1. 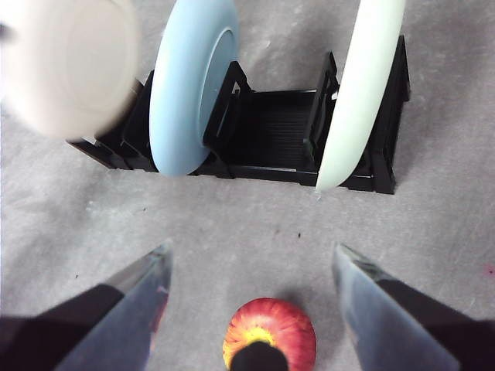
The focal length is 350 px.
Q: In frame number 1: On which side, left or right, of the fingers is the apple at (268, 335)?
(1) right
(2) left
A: 1
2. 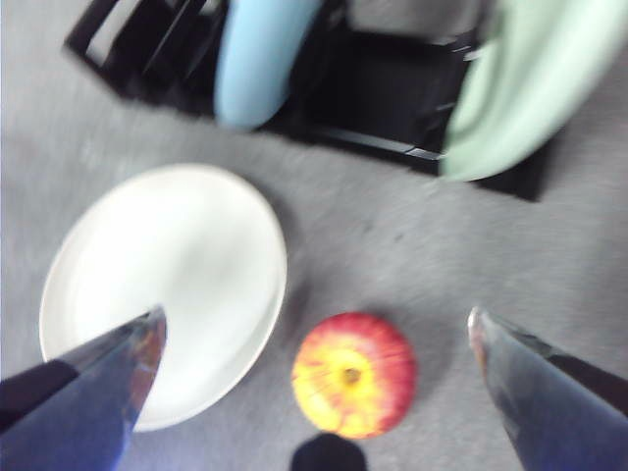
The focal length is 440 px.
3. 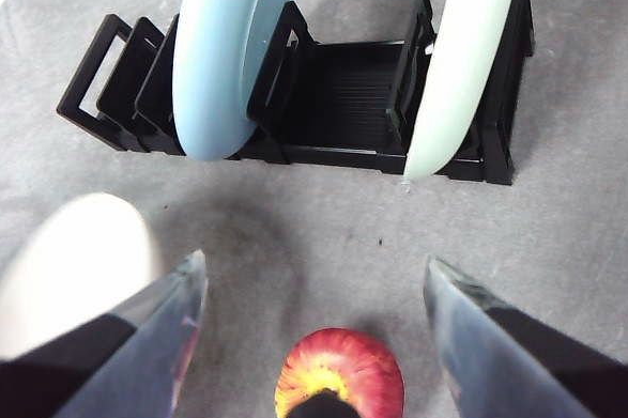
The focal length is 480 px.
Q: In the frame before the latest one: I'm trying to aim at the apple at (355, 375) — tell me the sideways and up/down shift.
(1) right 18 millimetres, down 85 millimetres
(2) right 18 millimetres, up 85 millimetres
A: 1
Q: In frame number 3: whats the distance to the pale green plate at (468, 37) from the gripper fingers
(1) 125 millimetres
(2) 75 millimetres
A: 1
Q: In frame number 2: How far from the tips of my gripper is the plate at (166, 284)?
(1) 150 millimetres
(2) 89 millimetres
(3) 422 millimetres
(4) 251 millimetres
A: 4
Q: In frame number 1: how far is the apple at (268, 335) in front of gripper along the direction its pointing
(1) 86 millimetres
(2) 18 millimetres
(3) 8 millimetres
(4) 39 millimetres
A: 1
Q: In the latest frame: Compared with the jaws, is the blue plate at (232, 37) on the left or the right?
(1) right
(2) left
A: 2
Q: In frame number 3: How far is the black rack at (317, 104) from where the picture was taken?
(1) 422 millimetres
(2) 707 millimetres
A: 1
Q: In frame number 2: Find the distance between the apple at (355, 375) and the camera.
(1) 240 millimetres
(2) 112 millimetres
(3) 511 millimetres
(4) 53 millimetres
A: 1
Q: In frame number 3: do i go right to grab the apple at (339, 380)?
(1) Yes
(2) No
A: 1
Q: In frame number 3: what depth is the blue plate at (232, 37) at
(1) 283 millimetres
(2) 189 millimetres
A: 1
